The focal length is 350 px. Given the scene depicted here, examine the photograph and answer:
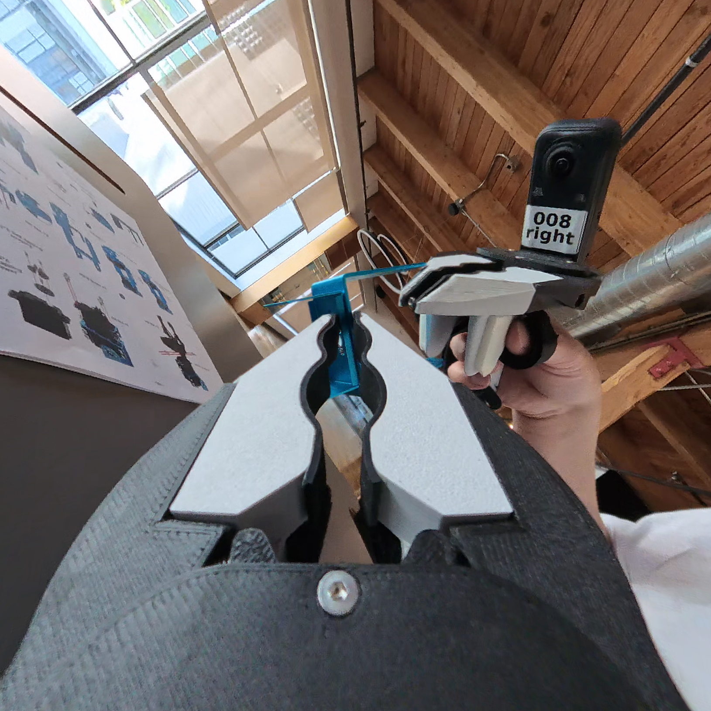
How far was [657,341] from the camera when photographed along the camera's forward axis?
239.4cm

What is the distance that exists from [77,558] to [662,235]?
10.390 feet

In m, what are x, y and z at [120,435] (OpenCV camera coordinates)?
(-0.115, 0.039, 0.171)

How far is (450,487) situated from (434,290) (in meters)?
0.106

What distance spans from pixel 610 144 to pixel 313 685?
27.1 cm

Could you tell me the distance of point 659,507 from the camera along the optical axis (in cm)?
419.7

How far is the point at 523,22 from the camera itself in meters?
2.345

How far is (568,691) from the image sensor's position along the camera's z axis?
0.141 feet

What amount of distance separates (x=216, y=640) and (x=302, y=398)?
5.2 cm

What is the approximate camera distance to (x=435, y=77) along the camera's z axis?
336.9 centimetres

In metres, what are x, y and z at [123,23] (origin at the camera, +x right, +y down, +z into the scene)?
(-1.831, -2.614, 2.667)

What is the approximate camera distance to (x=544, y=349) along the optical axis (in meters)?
0.198

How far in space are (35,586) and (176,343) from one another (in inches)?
8.57

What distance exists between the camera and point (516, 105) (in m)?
2.546

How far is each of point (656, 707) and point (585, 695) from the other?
10 millimetres

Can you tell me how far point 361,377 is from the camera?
10.8 cm

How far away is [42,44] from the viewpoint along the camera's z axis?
8.274 ft

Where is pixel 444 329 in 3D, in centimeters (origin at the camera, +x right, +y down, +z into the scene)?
(5.4, -1.6, 21.6)
